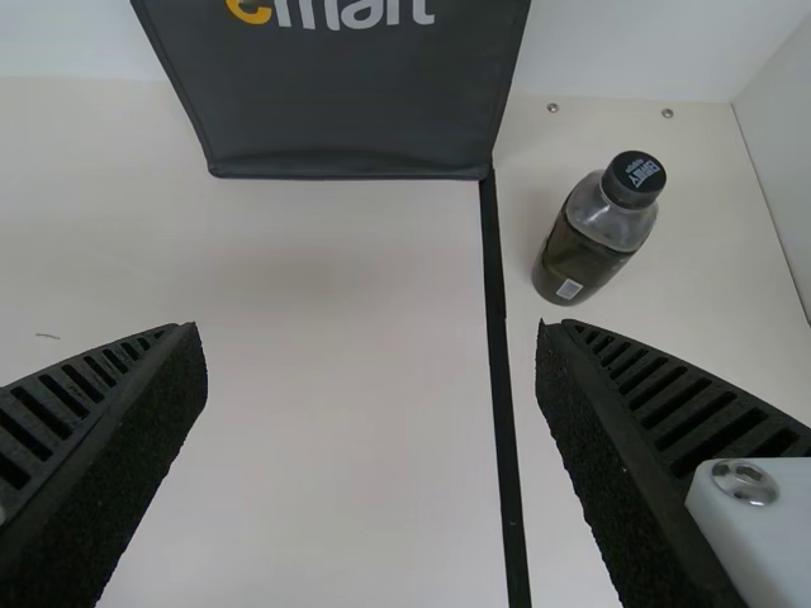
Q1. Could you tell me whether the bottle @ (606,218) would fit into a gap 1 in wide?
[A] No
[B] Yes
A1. A

